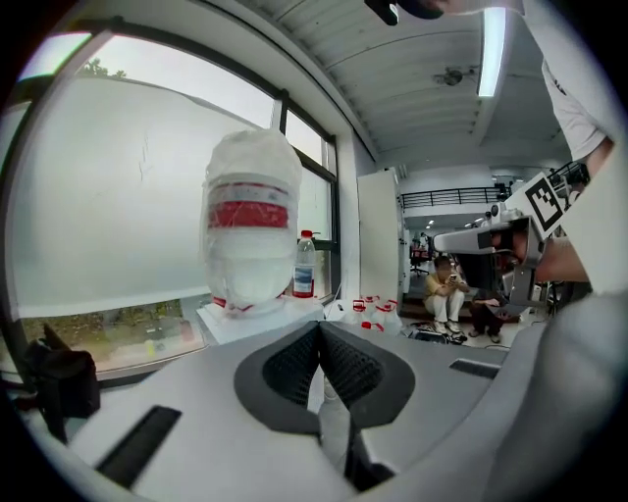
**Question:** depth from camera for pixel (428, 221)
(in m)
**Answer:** 5.273 m.

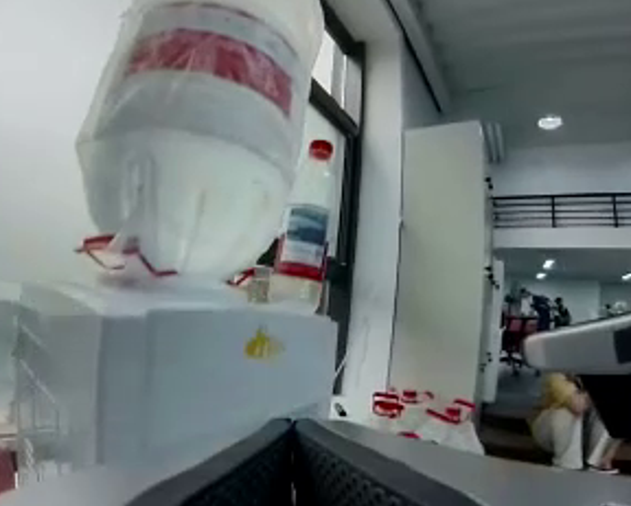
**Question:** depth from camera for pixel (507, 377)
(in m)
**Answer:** 3.052 m.

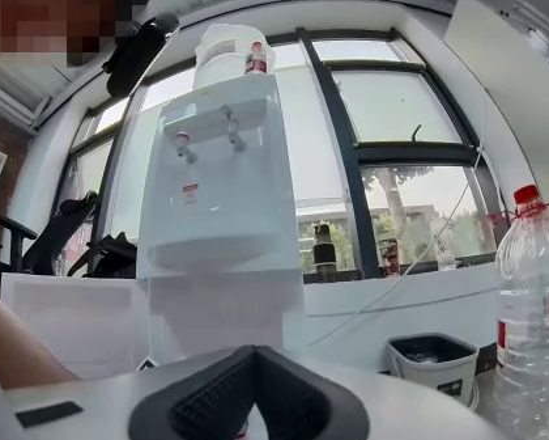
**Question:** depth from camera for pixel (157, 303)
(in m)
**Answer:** 0.313 m.

